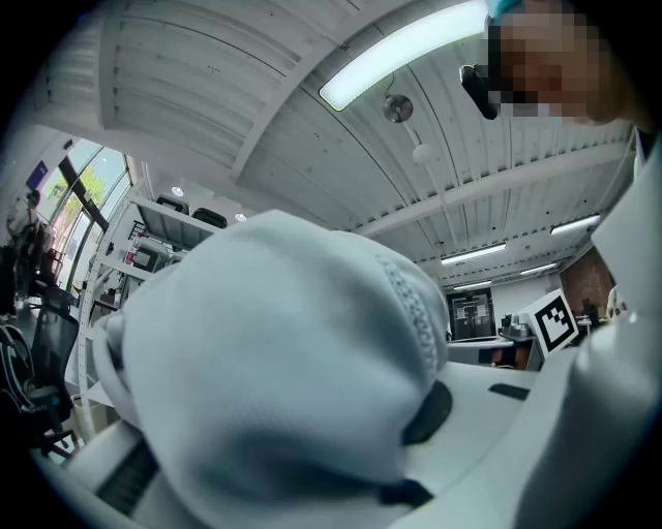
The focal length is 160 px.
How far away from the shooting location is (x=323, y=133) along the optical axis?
3.880 ft

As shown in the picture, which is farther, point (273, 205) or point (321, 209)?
point (321, 209)

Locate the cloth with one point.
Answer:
(268, 362)

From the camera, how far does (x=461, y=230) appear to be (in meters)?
2.232

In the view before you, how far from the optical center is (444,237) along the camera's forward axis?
247.9 centimetres

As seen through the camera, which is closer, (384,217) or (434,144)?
(434,144)

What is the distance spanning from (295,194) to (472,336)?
21.612ft

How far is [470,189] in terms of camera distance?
4.383 ft

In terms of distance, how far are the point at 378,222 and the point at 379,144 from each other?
3.711ft

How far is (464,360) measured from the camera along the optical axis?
5.86 inches

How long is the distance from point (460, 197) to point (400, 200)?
74.6 cm

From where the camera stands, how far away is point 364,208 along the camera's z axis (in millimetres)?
2099

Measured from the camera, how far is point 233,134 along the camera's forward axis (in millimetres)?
1123

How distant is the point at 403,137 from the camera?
113.0 centimetres

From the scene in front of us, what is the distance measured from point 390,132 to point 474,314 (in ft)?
19.994

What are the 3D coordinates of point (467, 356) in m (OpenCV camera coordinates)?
(0.174, 0.116, 0.148)

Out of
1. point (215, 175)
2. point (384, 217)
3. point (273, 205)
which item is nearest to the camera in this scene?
point (215, 175)

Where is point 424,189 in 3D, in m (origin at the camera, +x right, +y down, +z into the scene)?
(1.141, -0.969, 1.663)
